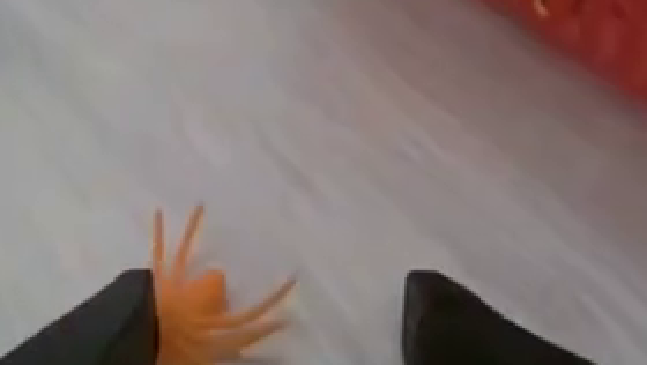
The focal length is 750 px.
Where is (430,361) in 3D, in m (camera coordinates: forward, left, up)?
(0.095, -0.013, -0.022)

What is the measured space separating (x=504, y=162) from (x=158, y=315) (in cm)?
6.3

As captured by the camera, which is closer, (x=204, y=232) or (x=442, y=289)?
(x=442, y=289)

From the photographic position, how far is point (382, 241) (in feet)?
0.402

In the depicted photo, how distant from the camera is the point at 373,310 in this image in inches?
4.56

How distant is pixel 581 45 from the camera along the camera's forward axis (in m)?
0.141

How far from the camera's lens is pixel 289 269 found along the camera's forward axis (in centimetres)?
12.0

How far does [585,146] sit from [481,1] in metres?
0.038

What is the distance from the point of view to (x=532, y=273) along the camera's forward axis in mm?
119

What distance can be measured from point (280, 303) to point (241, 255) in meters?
0.011

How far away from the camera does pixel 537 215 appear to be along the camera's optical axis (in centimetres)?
12.5

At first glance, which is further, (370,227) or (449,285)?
(370,227)

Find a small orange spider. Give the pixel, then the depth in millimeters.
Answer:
[204, 315], 114 millimeters

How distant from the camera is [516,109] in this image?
13.7 centimetres

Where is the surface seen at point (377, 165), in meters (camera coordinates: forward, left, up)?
(0.131, -0.009, 0.003)

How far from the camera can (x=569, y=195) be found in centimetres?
12.7

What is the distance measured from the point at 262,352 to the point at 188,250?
0.021 m
